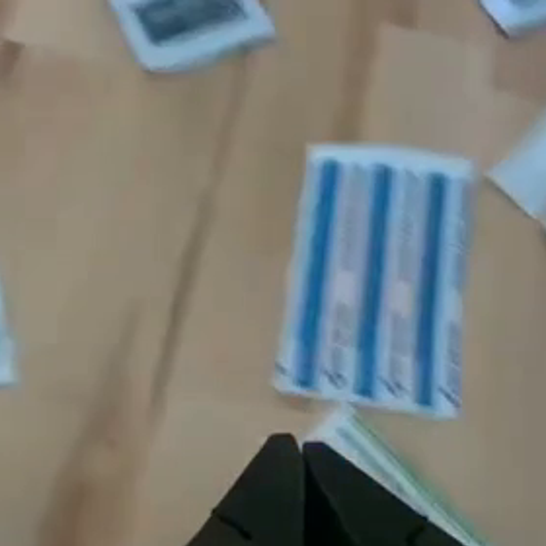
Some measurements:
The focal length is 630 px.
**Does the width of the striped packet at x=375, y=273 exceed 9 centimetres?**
No

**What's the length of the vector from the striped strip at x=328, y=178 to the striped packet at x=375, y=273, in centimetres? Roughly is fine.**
Straight line: 4 centimetres.

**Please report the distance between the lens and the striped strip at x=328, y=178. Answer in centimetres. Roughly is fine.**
Maybe 21 centimetres.

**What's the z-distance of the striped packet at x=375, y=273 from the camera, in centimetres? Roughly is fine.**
Roughly 20 centimetres from the viewpoint.

